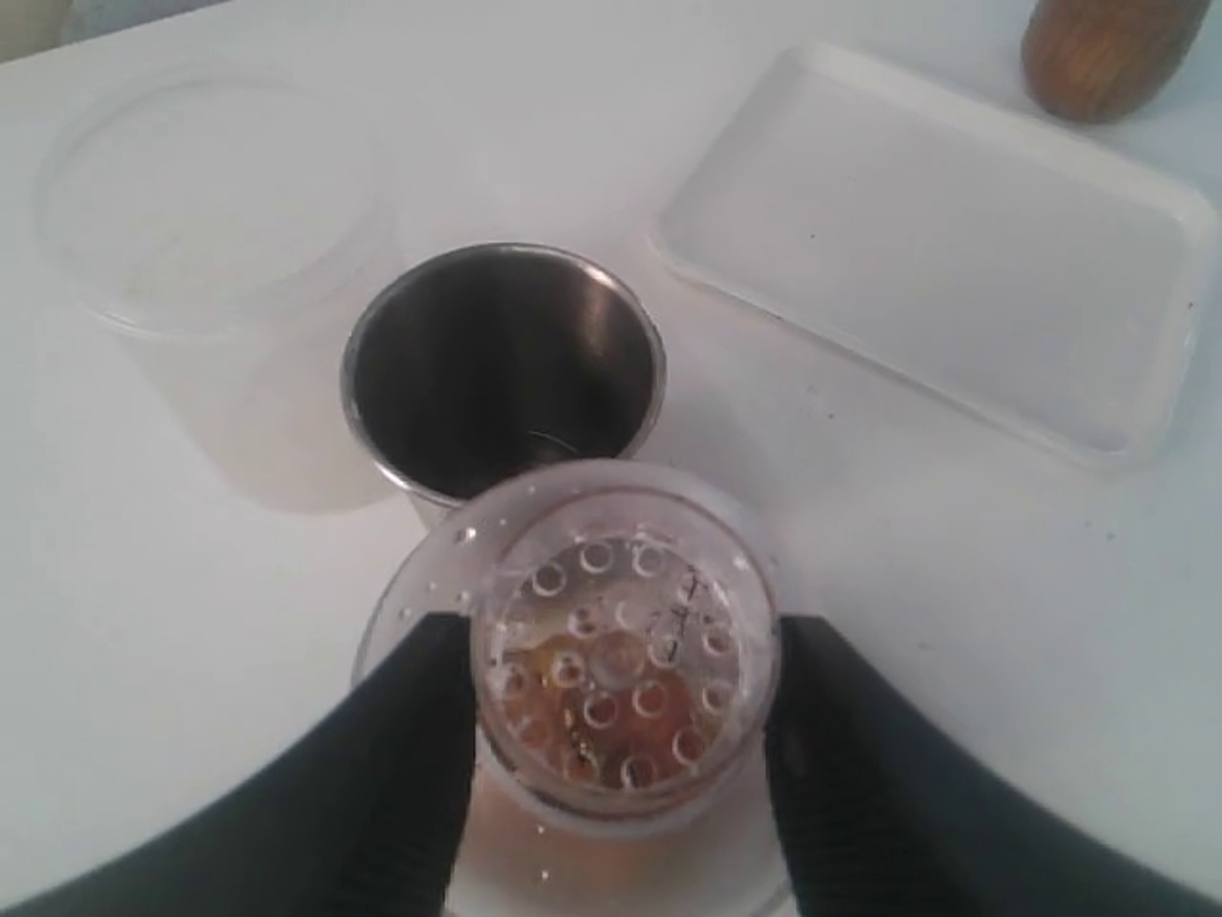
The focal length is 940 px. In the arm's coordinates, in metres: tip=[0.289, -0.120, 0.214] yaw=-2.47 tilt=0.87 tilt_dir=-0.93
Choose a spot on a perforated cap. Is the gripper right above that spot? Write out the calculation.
Perforated cap: at (621, 652)
Where the gripper would land: (582, 835)
Error right in the image ≈ -0.001 m
Error up in the image ≈ -0.003 m
Image right, in the arm's axes = (cos(yaw), sin(yaw)) = (cos(-2.47), sin(-2.47)) = (-0.783, -0.622)
Image up, in the arm's axes = (-sin(yaw), cos(yaw)) = (0.622, -0.783)
Move = error right · image right + error up · image up = -0.001 · (-0.783, -0.622) + (-0.003) · (0.622, -0.783) = (-0.001, 0.003) m
Goal = tip + move = (0.289, -0.120) + (-0.001, 0.003) = (0.288, -0.117) m
Distance to move = √((-0.001)² + 0.003²) = 0.003 m
Lined up (within 0.02 m)? 0.003 < 0.02, so yes
